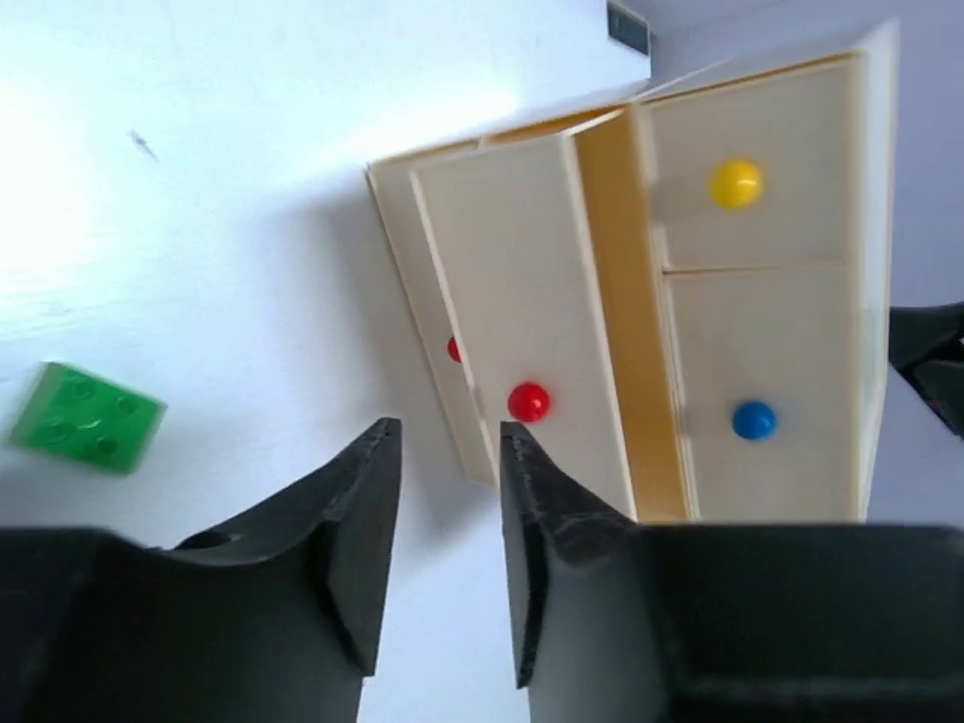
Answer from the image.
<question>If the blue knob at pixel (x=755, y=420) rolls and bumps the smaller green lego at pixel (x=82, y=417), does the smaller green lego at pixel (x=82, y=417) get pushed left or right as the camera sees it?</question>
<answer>left</answer>
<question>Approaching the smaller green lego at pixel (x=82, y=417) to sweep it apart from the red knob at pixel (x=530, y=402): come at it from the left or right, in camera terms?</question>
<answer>right</answer>
